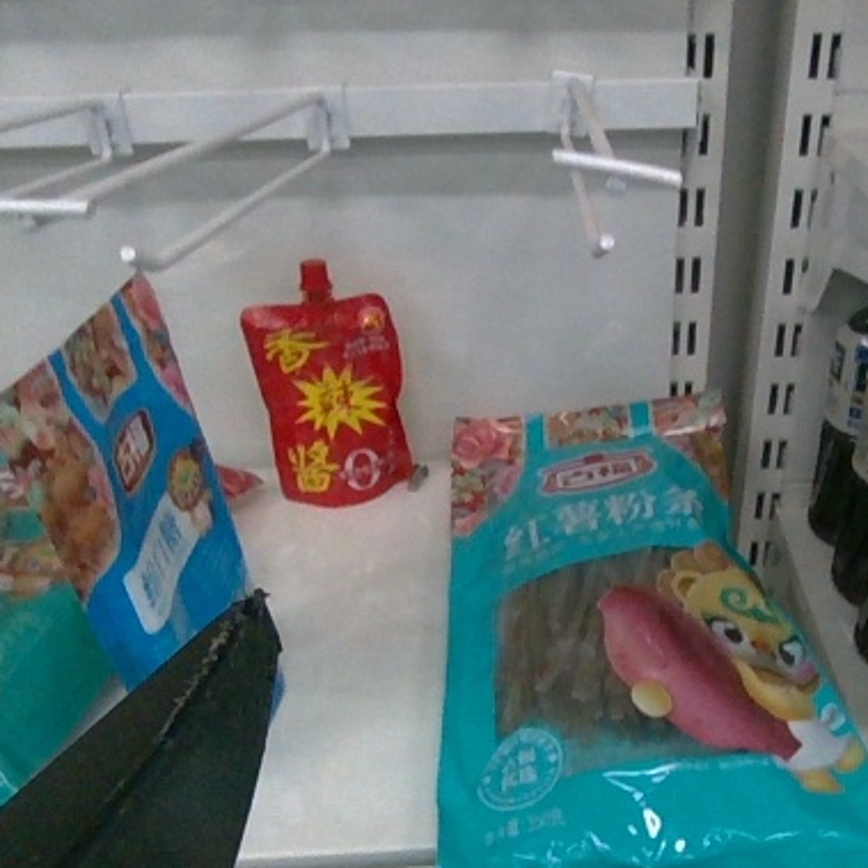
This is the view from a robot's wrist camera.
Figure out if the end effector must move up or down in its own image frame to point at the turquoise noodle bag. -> down
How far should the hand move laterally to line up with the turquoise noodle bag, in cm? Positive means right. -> 3.0
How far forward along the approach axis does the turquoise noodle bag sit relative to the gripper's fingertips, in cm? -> 21.1
